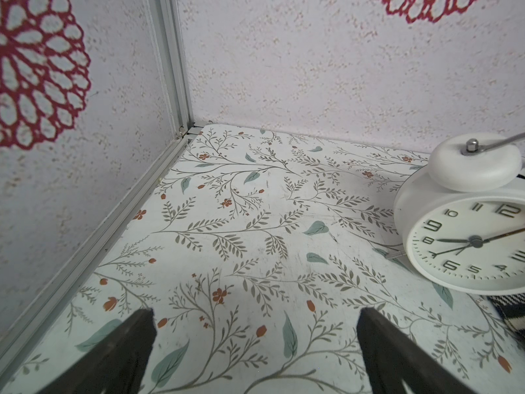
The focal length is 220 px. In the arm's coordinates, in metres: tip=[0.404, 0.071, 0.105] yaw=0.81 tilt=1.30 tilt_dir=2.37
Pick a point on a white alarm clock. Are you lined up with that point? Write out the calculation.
White alarm clock: pixel (486, 234)
Going straight down, the gripper lands at: (255, 374)
Offset right in the picture: about 0.179 m
Offset up in the picture: about 0.071 m
Picture right, in the arm's axes = (cos(yaw), sin(yaw)) = (cos(0.81), sin(0.81)) = (0.689, 0.724)
Picture up, in the arm's axes = (-sin(yaw), cos(yaw)) = (-0.724, 0.689)
Move = offset right * picture right + offset up * picture up = 0.179 * (0.689, 0.724) + 0.071 * (-0.724, 0.689) = (0.072, 0.179) m
New position = tip + move = (0.404, 0.071) + (0.072, 0.179) = (0.476, 0.250) m
Length of the move = sqrt(0.072^2 + 0.179^2) = 0.193 m
Lined up (within 0.02 m)? 0.193 >= 0.02, so no
